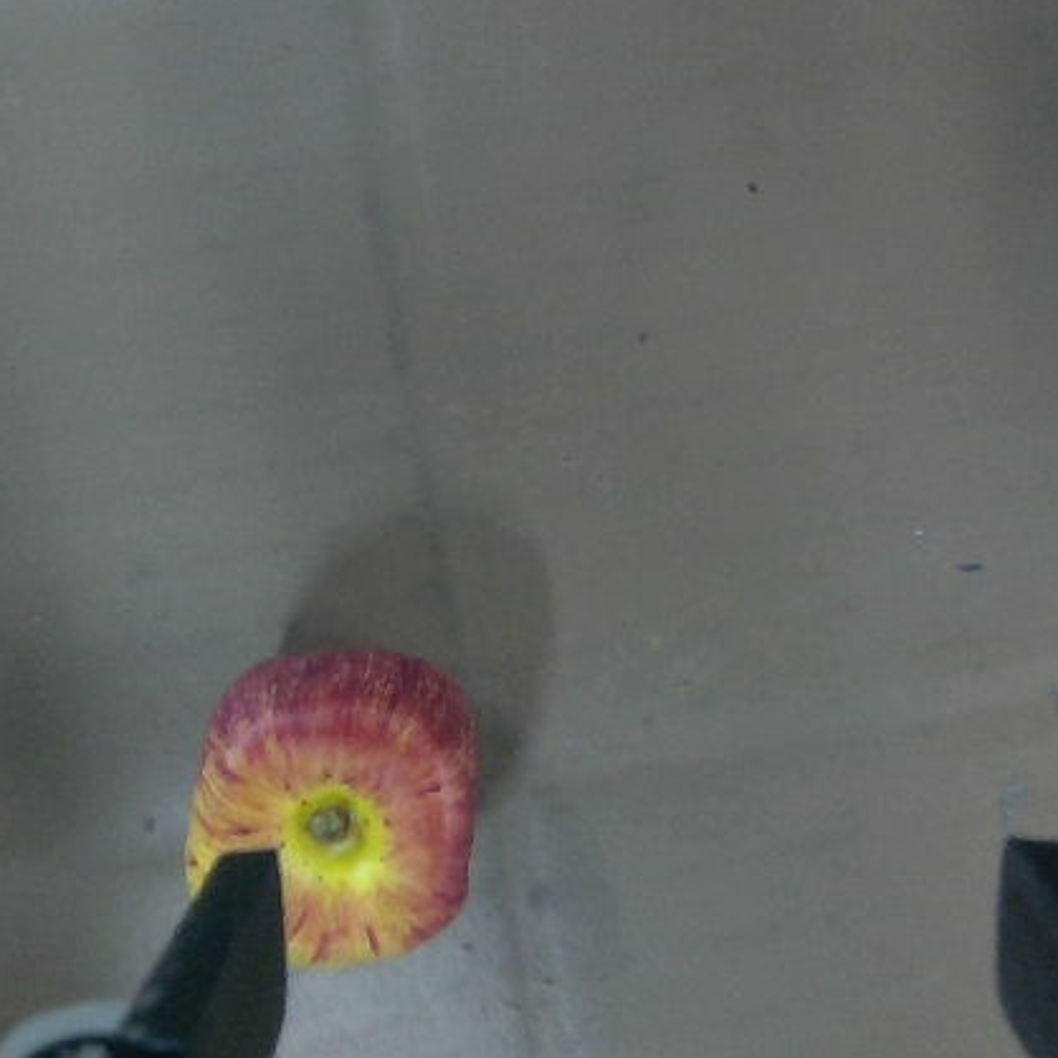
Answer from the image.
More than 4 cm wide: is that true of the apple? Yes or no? Yes.
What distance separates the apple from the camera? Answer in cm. 24 cm.
